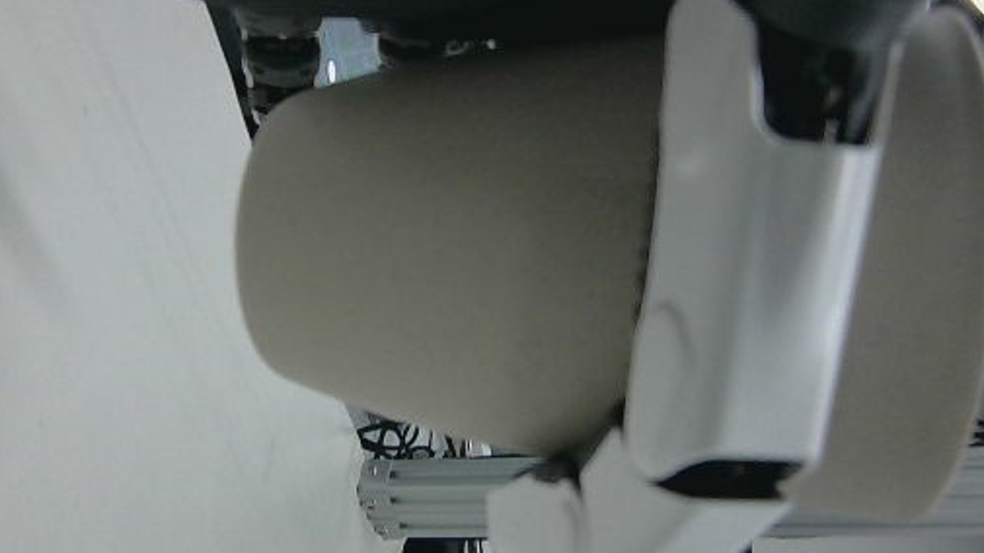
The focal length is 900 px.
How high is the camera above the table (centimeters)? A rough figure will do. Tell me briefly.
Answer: The camera is 24 centimeters above the table.
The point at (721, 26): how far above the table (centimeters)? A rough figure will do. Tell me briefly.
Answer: The point at (721, 26) is 25 centimeters above the table.
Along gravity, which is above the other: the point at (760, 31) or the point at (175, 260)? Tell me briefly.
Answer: Of the point at (760, 31) and the point at (175, 260), the point at (760, 31) is higher.
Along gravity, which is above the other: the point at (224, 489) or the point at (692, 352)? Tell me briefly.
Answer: Of the point at (224, 489) and the point at (692, 352), the point at (692, 352) is higher.
